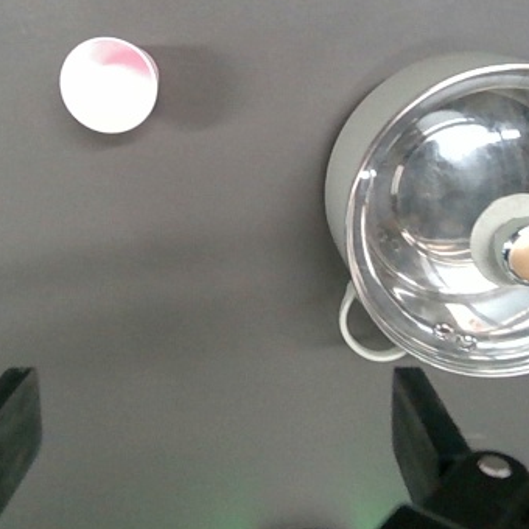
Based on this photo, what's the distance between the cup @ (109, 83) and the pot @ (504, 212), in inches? 13.2 in.
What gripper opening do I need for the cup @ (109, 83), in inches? 3.2 in.
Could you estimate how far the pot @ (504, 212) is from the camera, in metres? 0.418 m.
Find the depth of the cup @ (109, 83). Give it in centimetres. 52.4 cm.
